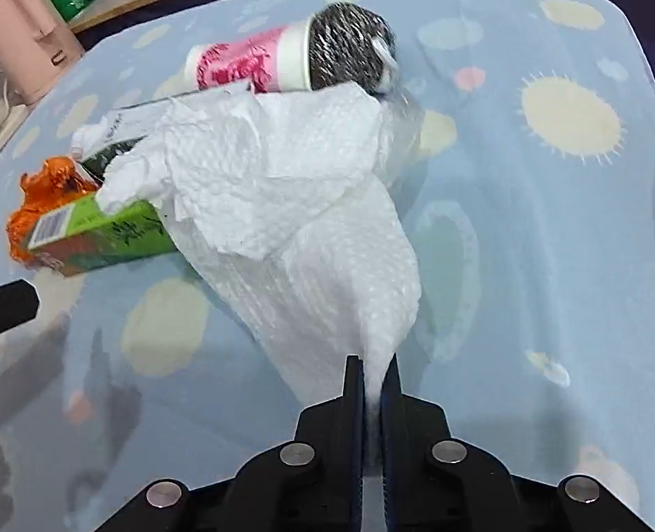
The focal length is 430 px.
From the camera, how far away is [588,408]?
130 millimetres

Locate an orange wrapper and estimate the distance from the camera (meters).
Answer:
[49, 186], 0.241 meters

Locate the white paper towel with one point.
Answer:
[297,214]

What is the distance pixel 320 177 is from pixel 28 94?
72.8 centimetres

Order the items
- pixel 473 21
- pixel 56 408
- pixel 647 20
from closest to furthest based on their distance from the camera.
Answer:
pixel 56 408
pixel 473 21
pixel 647 20

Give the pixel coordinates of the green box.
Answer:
(105, 229)

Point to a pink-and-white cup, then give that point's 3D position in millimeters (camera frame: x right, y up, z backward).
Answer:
(249, 66), at (-46, 112, -221)

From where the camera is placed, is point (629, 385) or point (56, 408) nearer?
point (629, 385)

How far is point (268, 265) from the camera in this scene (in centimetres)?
14.9

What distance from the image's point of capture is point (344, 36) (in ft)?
0.705

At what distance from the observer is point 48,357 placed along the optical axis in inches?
8.40

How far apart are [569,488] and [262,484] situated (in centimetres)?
5.6

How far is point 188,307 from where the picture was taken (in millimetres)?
201

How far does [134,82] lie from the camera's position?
368 millimetres

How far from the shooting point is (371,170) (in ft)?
0.516

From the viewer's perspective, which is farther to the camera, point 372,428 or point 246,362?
point 246,362

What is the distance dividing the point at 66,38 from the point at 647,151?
0.821m

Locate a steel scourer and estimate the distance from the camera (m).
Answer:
(346,46), 0.215 m

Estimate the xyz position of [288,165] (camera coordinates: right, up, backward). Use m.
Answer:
(-0.015, 0.038, -0.159)

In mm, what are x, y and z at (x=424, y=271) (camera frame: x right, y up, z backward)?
(41, -2, -177)

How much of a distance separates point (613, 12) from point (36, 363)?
19.57 inches

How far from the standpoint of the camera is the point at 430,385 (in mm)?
152
